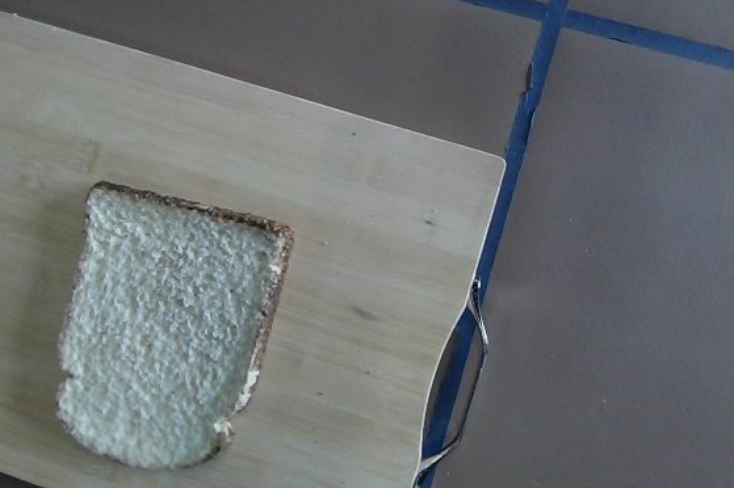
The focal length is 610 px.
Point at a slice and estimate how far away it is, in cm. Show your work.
Pixel: (175, 294)
Endpoints: (68, 311), (260, 356)
Apparent size = sqrt((260 - 68)^2 + (356 - 311)^2) = 197 px
Physical size: about 10.9 cm
Depth = focal length * physical size / apparent size = 610 * 10.9 / 197 = 33.8 cm
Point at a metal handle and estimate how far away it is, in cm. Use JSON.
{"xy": [473, 305], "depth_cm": 32.9}
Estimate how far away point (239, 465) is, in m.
0.33
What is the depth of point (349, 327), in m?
0.33
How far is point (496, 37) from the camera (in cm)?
33.8
